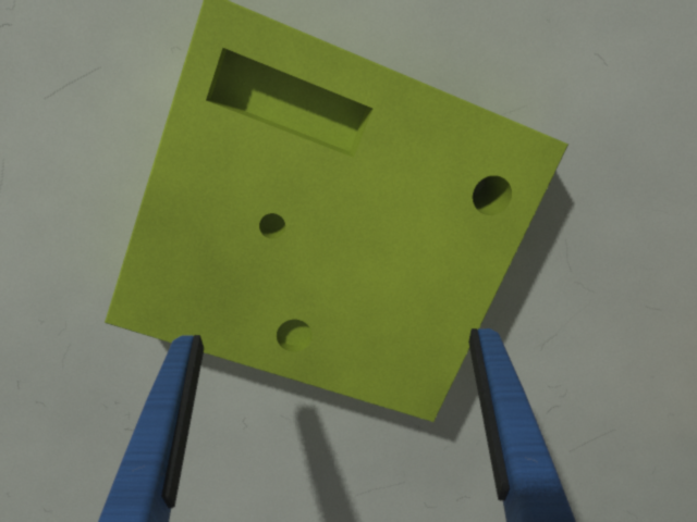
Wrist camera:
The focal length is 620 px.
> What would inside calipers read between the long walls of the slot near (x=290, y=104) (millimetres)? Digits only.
13
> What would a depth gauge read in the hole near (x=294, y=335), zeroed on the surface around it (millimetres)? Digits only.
5
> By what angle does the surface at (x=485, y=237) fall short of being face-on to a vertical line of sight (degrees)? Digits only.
0
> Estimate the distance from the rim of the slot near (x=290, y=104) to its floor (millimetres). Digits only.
12
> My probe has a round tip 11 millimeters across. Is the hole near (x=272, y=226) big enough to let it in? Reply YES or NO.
NO
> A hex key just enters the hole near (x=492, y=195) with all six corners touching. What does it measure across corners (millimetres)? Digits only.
11
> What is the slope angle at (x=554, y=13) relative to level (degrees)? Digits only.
0
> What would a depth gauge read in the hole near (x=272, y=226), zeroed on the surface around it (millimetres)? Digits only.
8
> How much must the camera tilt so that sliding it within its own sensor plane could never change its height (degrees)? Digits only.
19
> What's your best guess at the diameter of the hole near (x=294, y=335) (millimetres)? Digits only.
10
